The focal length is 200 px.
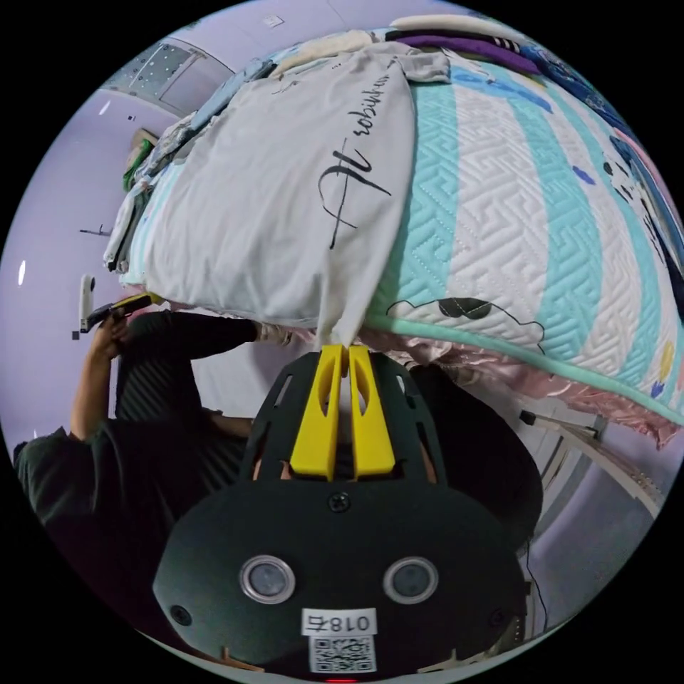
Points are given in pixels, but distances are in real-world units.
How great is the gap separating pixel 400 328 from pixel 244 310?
0.607 feet

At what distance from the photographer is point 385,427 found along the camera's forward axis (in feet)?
0.23

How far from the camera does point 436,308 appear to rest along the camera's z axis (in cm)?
13.1

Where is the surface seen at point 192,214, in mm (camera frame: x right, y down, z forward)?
(-224, -197, 205)

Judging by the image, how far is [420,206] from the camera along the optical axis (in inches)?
4.38

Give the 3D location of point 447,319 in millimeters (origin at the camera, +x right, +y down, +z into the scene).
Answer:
(75, -21, 132)

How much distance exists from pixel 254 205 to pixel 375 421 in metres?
0.22

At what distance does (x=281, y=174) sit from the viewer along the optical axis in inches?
5.77

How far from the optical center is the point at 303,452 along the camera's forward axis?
0.202 ft

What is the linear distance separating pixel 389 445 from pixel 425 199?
0.15 meters

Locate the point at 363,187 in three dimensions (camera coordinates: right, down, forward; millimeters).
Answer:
(15, -120, 121)

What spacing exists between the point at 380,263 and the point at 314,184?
0.10m

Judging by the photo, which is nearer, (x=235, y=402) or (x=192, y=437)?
(x=192, y=437)

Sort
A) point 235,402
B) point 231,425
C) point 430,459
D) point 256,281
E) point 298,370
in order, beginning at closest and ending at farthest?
point 430,459 → point 298,370 → point 256,281 → point 231,425 → point 235,402

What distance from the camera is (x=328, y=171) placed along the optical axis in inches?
5.06

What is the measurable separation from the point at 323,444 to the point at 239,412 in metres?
0.81

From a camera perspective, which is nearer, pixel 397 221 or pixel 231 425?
pixel 397 221

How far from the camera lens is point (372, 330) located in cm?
17.9

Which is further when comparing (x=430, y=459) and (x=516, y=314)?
(x=516, y=314)

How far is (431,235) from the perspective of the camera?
114mm

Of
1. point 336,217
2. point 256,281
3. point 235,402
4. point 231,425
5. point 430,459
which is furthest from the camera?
point 235,402

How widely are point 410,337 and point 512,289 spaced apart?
0.09 m

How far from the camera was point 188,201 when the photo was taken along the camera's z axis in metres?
0.21
